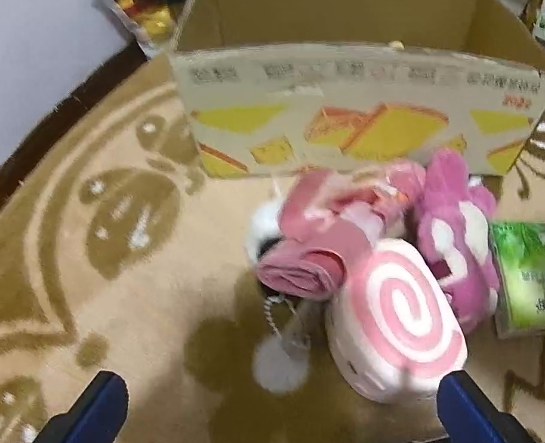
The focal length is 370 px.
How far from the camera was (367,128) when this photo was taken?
0.228 metres

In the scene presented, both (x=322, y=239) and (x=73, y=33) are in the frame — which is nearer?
(x=322, y=239)

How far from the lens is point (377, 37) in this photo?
305mm

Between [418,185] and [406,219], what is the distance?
3.1 cm

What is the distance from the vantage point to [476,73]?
0.180m

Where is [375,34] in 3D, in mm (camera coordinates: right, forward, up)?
(93, 303, 177)

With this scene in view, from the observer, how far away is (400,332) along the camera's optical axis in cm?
15.1

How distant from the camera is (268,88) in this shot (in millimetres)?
200

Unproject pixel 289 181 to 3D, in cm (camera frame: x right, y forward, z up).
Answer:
(1.2, 26.9, 3.0)

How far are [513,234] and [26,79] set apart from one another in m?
1.170

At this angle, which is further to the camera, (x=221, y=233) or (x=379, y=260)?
(x=221, y=233)

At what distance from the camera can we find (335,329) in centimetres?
16.9

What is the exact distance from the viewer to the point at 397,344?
0.148 meters

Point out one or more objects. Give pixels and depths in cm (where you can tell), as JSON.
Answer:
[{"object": "open cardboard box", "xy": [366, 88], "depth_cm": 19.9}, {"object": "chain", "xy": [268, 306]}, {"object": "green tissue pack", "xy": [530, 279], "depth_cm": 18.5}, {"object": "patterned beige rug", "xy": [169, 356], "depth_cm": 19.7}, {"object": "pink-and-white swirl cushion", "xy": [399, 317], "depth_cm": 15.5}, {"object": "rolled pink cloth", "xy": [324, 237], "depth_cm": 15.6}]

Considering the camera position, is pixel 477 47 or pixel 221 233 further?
pixel 477 47

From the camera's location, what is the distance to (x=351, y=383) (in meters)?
0.174

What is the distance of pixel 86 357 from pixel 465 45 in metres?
0.409

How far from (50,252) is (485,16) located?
0.416 meters
